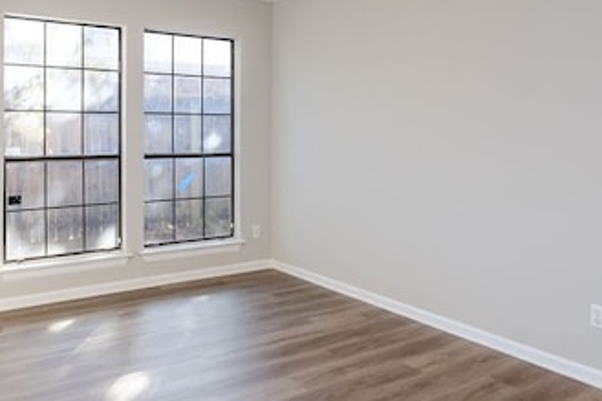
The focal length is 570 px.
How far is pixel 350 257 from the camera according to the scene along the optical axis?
4751 mm

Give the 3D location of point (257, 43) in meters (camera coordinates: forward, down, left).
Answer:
(5.33, -1.51, 0.42)

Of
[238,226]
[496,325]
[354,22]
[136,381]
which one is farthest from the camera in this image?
[238,226]

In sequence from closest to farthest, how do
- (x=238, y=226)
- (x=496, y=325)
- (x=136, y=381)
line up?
(x=136, y=381)
(x=496, y=325)
(x=238, y=226)

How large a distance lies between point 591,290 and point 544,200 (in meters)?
0.53

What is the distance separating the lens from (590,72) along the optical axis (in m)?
3.06

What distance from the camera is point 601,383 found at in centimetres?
316

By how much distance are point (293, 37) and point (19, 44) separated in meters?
2.34

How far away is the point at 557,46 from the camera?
3188mm

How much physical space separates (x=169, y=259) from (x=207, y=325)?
1.21m

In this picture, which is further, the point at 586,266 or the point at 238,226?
the point at 238,226

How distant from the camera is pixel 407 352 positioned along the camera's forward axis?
3.60m

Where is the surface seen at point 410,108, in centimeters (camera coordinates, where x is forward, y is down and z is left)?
(410, -67, -78)

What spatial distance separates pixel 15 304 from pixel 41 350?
38.5 inches

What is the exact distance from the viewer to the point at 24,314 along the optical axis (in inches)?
164

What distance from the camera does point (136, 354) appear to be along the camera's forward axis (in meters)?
3.45

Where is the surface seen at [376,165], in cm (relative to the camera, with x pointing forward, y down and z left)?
(445, -28, -57)

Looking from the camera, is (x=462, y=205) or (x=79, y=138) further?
(x=79, y=138)

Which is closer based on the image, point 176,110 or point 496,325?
point 496,325

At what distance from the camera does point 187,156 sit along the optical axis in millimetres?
5142

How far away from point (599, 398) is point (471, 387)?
61cm

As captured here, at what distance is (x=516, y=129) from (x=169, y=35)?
9.89ft

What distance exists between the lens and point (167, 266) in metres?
5.01
